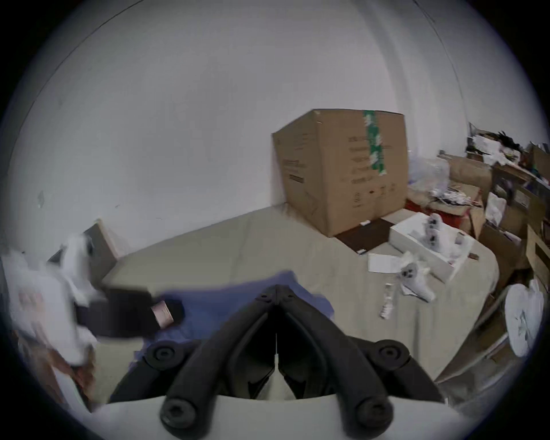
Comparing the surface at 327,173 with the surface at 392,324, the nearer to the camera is the surface at 392,324.
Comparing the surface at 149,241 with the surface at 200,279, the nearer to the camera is the surface at 200,279.
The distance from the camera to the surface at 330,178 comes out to 21.6 inches.
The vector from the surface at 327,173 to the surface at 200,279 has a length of 24.2 inches.
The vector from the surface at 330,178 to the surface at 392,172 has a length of 14.0 inches.
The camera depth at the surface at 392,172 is 23.7 inches.
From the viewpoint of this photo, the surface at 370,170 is 22.5 inches away.
